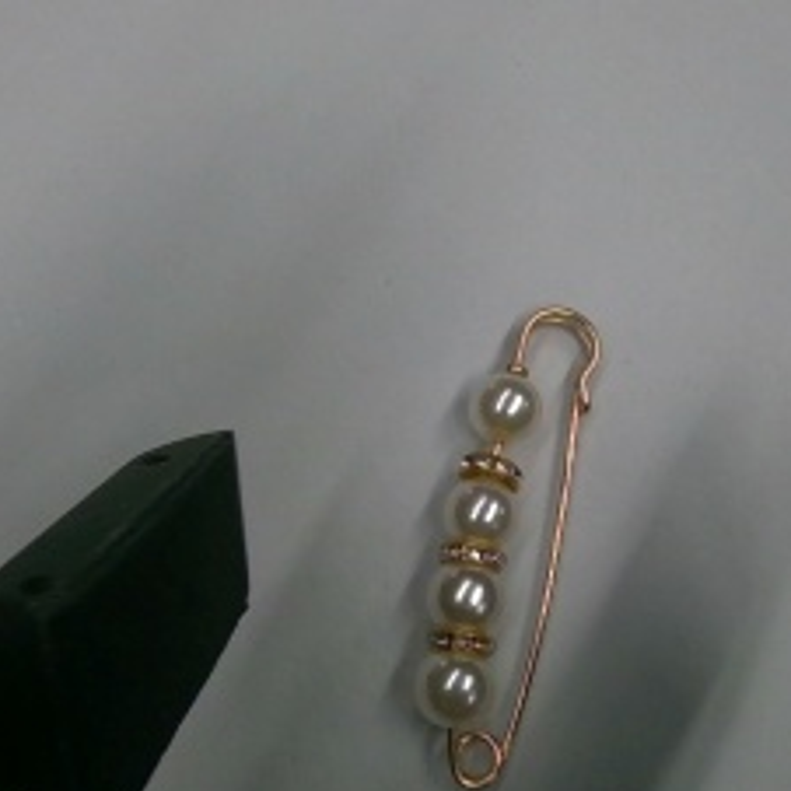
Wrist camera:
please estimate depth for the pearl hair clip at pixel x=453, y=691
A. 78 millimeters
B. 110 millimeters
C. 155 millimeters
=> B
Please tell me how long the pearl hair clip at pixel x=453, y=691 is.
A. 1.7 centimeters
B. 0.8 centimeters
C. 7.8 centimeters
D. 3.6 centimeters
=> C
